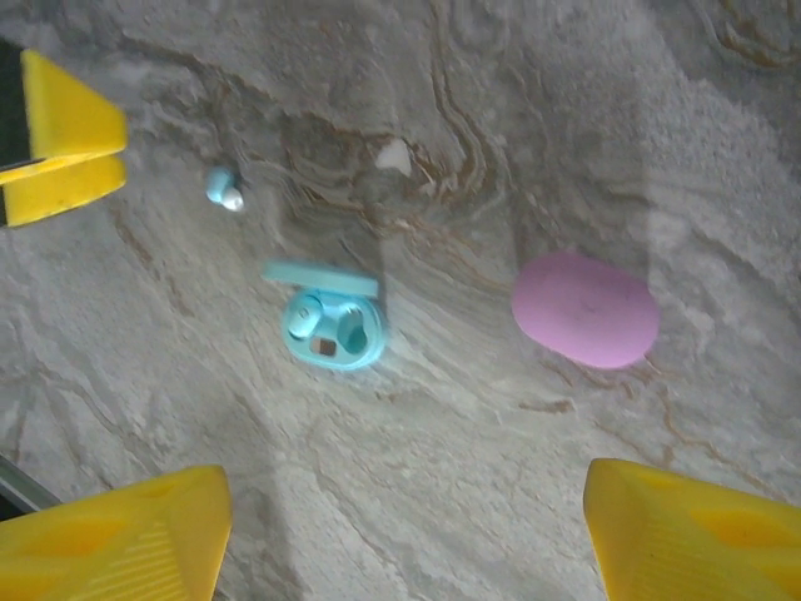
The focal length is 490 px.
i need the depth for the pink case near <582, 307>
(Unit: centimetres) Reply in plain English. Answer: The depth of the pink case near <582, 307> is 19.6 centimetres.
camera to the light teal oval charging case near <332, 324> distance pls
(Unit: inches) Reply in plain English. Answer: The light teal oval charging case near <332, 324> has a depth from the camera of 9.9 inches.
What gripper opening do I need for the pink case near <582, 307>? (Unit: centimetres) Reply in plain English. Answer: The true width of the pink case near <582, 307> is 4.0 centimetres.
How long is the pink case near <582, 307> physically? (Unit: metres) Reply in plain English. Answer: Lengthwise, the pink case near <582, 307> comes in at around 0.058 metres.
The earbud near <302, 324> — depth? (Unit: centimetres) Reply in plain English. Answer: Relative to the camera, the earbud near <302, 324> sits at a depth of 25.0 centimetres.
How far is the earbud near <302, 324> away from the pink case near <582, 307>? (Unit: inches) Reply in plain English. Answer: The estimated distance from the pink case near <582, 307> to the earbud near <302, 324> is 5.3 inches.
